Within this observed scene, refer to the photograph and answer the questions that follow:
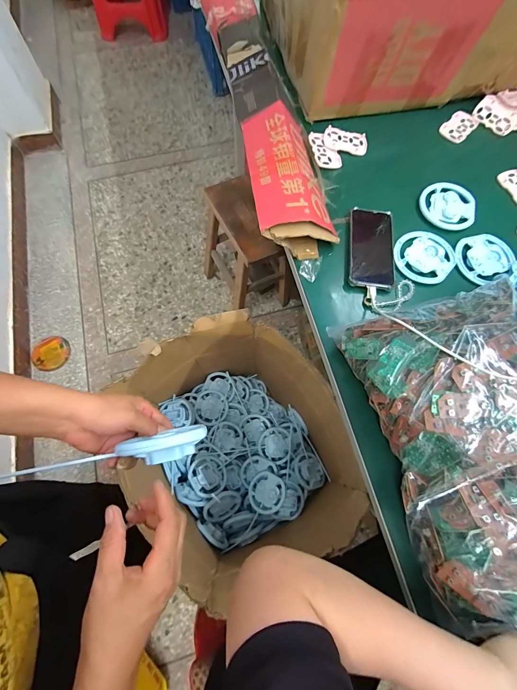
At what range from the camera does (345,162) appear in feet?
2.113

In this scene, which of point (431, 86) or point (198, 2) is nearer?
point (431, 86)

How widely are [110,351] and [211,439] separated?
0.614 m

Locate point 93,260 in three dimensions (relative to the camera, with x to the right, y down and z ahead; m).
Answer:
(-0.719, -0.369, 1.372)

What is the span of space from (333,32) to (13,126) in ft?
4.892

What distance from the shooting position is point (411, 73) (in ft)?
2.010

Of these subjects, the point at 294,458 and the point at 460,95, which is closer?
the point at 460,95

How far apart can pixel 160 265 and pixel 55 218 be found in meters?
0.531

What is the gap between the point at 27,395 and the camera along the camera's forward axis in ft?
1.020

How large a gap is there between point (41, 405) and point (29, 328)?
117.4 cm

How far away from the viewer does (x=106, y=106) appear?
5.435 feet

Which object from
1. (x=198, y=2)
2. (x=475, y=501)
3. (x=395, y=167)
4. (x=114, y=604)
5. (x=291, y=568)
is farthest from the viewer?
(x=198, y=2)

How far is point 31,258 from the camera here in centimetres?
133.9

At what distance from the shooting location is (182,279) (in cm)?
137.8

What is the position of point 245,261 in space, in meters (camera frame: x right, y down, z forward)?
(-0.040, -0.247, 0.929)

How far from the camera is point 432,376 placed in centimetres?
38.6

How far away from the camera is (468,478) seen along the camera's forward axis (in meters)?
0.365

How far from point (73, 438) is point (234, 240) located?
76.8cm

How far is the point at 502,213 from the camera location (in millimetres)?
608

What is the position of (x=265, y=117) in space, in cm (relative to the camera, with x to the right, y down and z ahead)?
(1.4, -43.3, 59.8)

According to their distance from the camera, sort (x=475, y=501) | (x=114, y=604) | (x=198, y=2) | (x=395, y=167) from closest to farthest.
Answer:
(x=114, y=604) → (x=475, y=501) → (x=395, y=167) → (x=198, y=2)

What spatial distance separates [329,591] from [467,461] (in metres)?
0.229

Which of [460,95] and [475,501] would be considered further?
[460,95]
